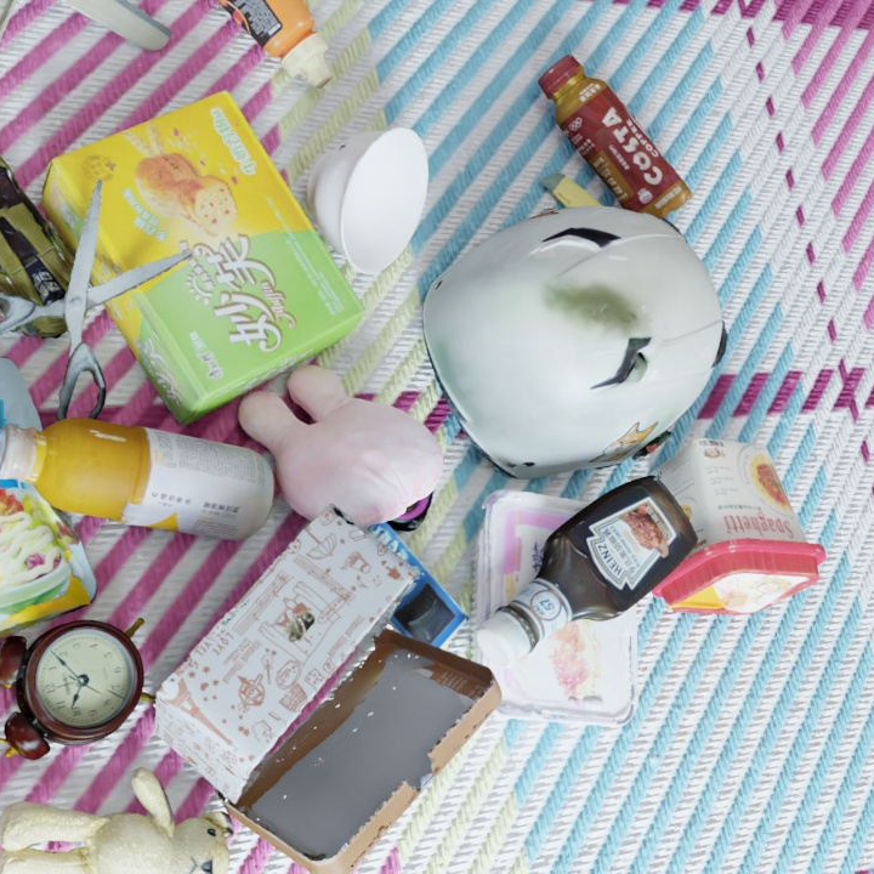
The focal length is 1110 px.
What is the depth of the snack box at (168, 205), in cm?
84.2
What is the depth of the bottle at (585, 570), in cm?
83.5
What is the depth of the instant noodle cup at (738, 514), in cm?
93.5
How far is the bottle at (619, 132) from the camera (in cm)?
103.3
